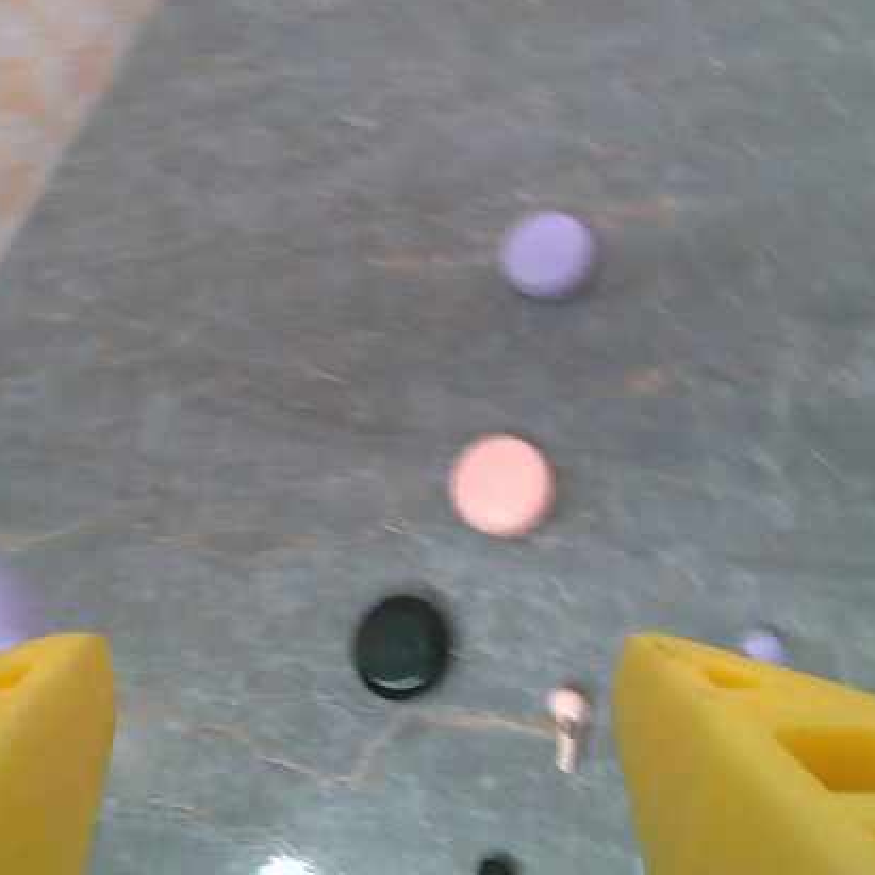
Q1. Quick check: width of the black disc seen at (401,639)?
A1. 1.8 inches

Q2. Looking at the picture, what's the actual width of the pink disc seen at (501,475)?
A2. 2.0 inches

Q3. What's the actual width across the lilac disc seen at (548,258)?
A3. 2.0 inches

